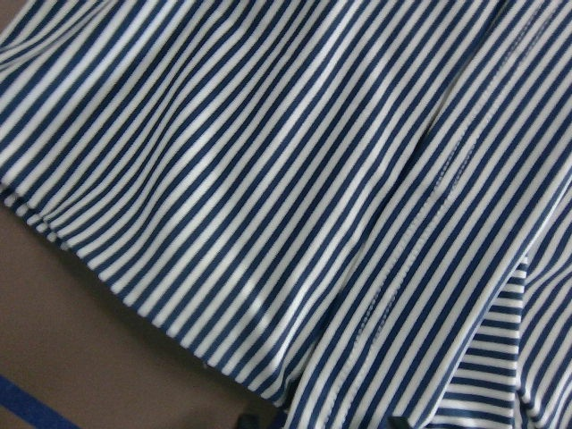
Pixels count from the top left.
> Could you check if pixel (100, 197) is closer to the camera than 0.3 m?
Yep.
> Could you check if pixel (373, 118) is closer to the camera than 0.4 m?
Yep.
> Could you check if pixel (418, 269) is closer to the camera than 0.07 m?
Nope.
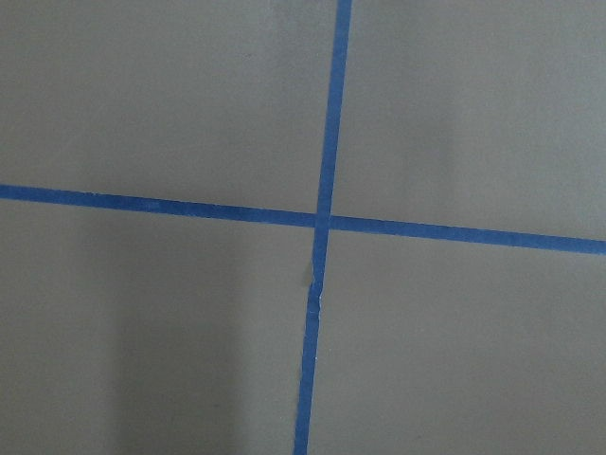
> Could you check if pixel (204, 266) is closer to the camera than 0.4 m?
Yep.
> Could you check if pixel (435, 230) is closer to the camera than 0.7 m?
Yep.
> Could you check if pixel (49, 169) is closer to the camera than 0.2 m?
Nope.
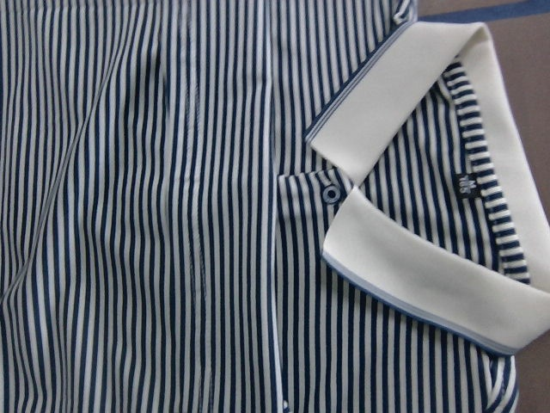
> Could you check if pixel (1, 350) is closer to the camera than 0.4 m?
Yep.
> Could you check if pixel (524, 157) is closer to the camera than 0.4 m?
Yep.
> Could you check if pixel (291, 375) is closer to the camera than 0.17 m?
Nope.
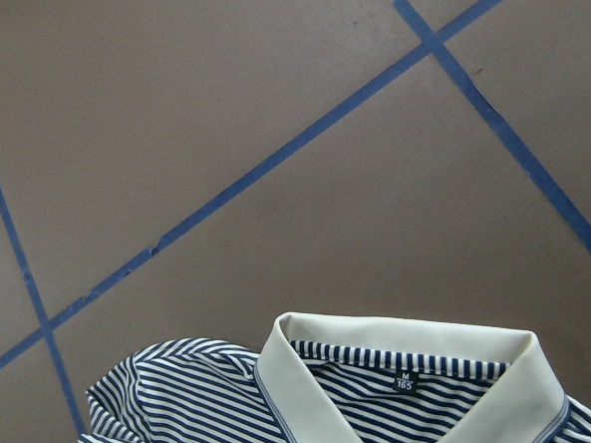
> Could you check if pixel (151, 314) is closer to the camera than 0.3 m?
Nope.
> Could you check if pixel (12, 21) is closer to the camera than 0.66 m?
Yep.
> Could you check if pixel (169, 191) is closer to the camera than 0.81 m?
Yep.
